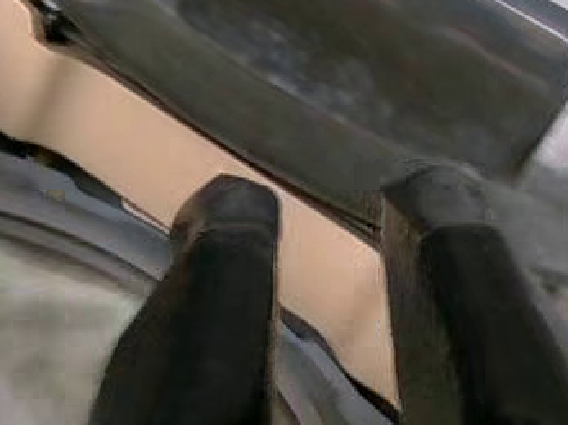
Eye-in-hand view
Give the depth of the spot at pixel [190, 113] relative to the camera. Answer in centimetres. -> 42.2
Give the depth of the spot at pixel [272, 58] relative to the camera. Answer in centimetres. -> 41.9
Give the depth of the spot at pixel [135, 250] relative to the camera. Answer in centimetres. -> 44.3
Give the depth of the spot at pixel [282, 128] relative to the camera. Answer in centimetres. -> 41.1
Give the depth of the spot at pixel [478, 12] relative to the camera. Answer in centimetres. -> 38.5
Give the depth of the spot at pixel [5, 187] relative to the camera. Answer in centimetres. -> 44.2
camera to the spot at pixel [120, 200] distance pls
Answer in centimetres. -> 46.3
